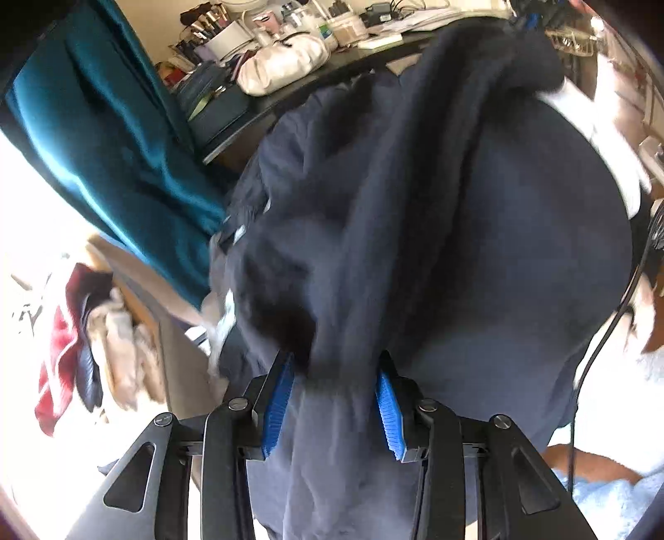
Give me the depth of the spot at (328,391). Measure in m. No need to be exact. 0.11 m
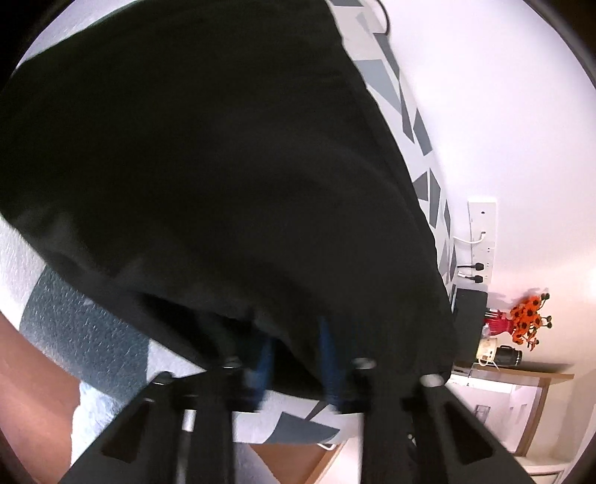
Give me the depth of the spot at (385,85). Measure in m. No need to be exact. 0.22 m
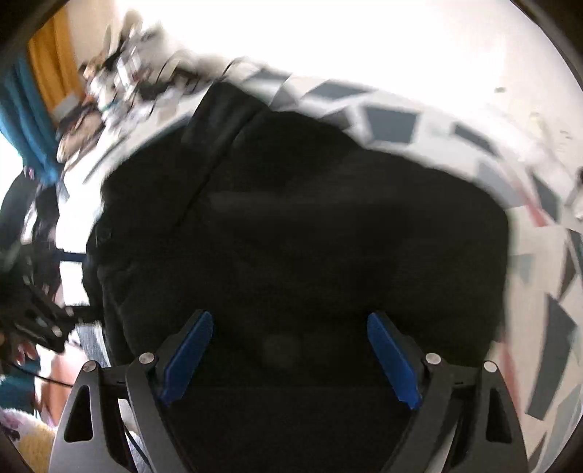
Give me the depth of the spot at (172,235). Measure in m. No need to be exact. 0.14 m
